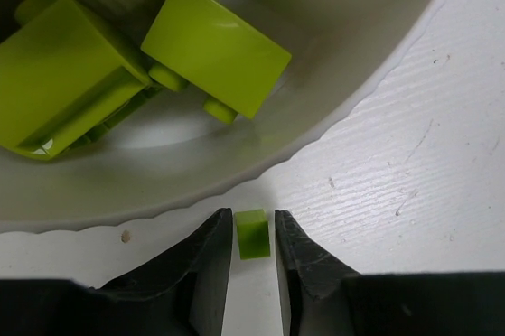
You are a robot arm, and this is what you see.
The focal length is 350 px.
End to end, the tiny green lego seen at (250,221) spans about 20 mm.
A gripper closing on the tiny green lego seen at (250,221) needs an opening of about 13 mm.
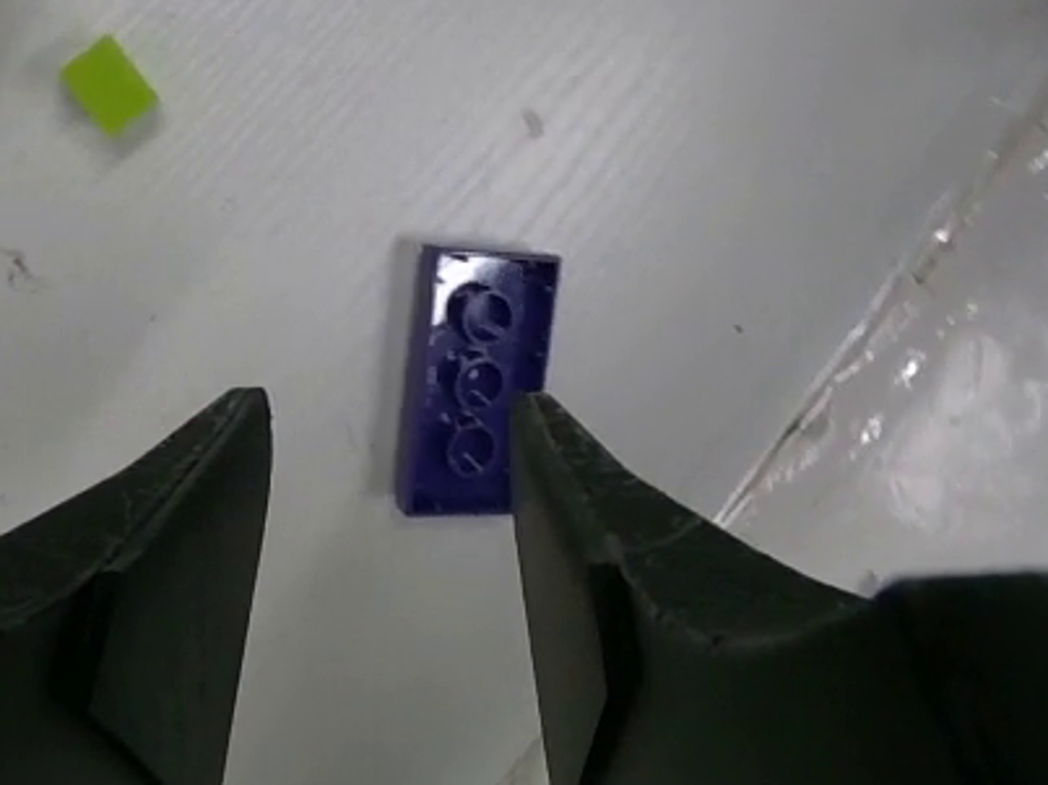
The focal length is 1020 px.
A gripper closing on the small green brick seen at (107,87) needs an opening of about 13 mm.
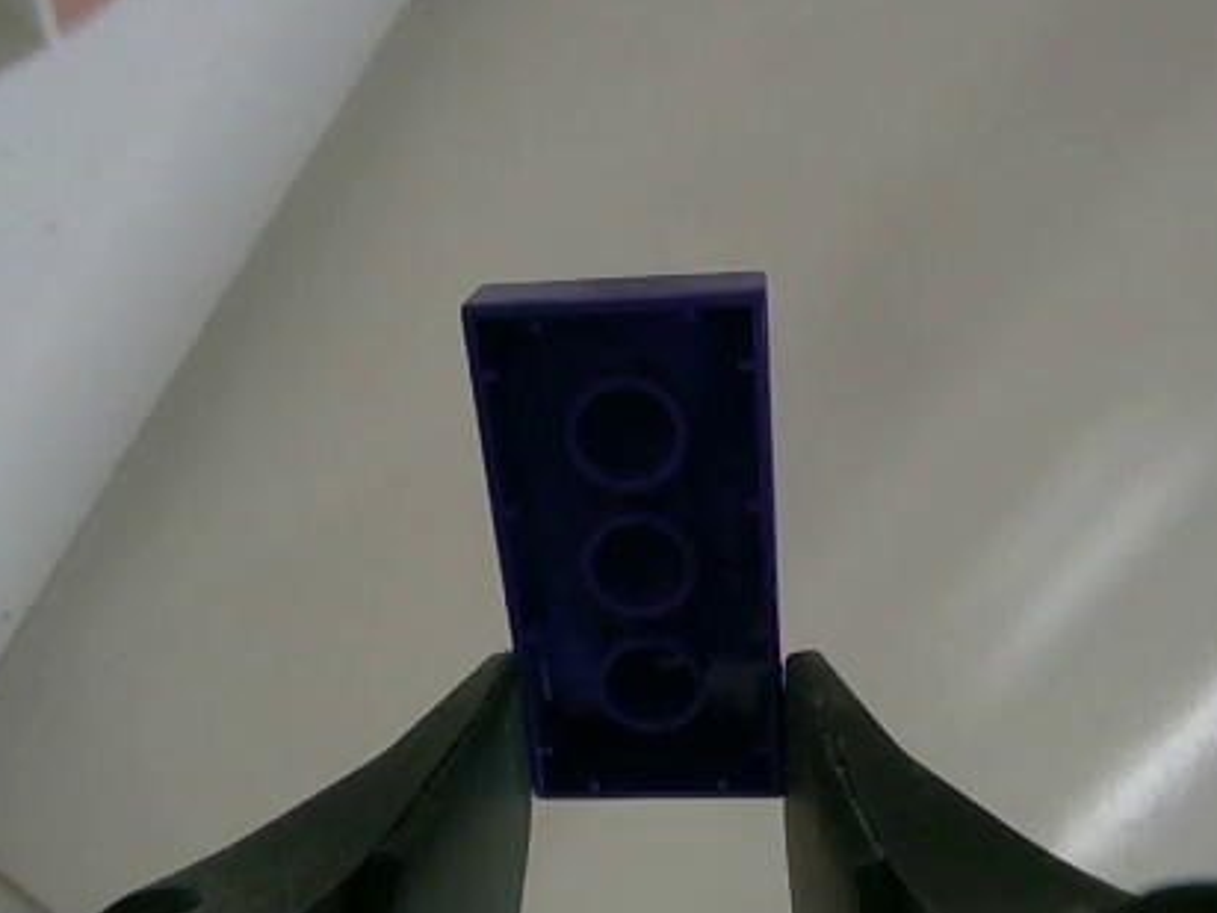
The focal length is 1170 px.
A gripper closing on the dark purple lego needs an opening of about 31 mm.
